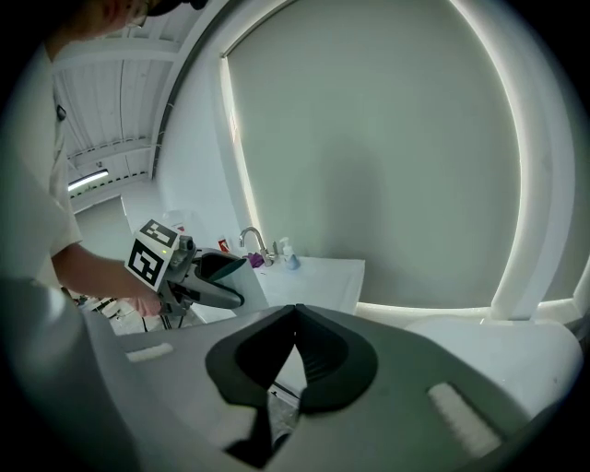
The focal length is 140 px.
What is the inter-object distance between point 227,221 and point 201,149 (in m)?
0.65

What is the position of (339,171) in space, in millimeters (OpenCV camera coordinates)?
(212, -304, 612)

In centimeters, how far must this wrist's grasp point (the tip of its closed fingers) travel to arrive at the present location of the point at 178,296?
19.2

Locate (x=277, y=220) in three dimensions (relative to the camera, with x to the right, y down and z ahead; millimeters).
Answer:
(-116, -103, 939)

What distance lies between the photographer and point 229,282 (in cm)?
19.0

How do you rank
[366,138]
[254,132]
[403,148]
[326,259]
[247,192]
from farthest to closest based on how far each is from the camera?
1. [247,192]
2. [254,132]
3. [326,259]
4. [366,138]
5. [403,148]

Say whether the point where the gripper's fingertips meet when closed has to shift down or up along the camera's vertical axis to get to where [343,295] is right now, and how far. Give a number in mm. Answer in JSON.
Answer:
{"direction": "down", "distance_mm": 173}

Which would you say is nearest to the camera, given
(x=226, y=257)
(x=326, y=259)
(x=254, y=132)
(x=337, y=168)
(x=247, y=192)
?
(x=226, y=257)

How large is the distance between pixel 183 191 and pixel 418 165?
2.14 m

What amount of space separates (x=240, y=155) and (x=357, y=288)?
3.579 ft

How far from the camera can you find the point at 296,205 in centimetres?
81.3

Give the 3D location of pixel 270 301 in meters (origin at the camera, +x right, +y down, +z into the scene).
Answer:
(-0.109, 0.294, 0.581)

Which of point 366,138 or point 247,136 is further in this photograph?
point 247,136

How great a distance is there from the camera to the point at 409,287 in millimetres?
603

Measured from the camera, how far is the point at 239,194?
92.9cm

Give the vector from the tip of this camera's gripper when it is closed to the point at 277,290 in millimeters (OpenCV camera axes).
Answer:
(-78, 205, 519)

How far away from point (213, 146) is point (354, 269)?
3.832 feet

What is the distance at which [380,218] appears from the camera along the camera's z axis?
0.59 metres

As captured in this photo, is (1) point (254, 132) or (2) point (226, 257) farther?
(1) point (254, 132)

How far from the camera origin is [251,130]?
781mm

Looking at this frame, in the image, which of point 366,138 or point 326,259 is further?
point 326,259

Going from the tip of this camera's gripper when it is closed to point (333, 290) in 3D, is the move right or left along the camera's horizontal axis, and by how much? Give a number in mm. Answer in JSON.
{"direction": "right", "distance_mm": 160}

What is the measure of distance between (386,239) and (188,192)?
1.88m

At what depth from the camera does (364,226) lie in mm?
641

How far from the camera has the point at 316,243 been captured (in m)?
0.83

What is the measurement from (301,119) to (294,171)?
285 mm

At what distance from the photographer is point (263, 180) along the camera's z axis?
87.9 centimetres
